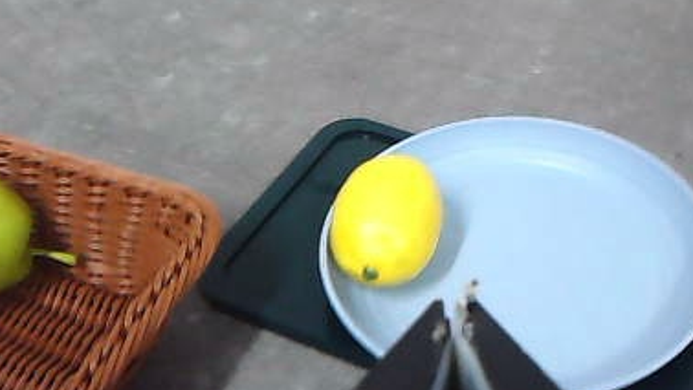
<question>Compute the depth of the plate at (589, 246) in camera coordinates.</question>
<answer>about 43.8 cm</answer>
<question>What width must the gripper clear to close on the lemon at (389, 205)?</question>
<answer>about 5.3 cm</answer>
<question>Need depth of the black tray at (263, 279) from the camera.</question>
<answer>about 42.6 cm</answer>
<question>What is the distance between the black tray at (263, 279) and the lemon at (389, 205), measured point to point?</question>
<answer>about 8.6 cm</answer>
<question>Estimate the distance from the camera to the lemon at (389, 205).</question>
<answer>about 39.2 cm</answer>
